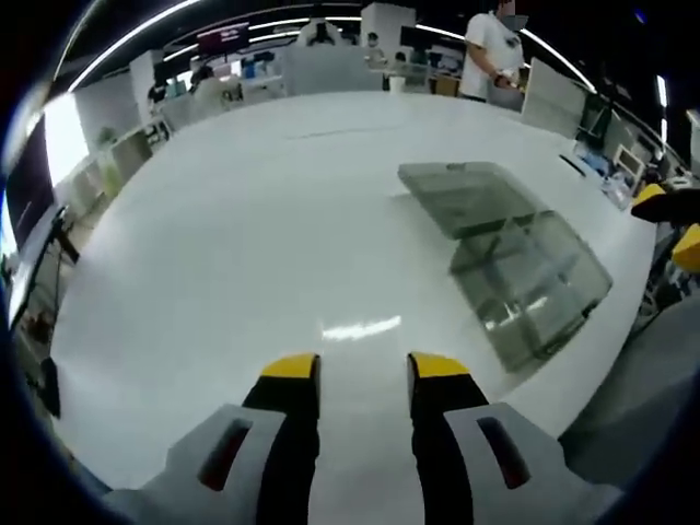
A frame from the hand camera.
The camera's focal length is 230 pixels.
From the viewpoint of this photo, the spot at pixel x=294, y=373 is 0.08 m away.
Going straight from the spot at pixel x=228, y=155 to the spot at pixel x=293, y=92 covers 0.75 m.
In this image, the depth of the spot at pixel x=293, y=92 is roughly 0.88 m.
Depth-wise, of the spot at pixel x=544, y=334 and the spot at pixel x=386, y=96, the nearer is the spot at pixel x=544, y=334.
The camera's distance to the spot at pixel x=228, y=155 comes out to 0.39 m.
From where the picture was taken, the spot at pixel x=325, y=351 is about 0.16 m away.
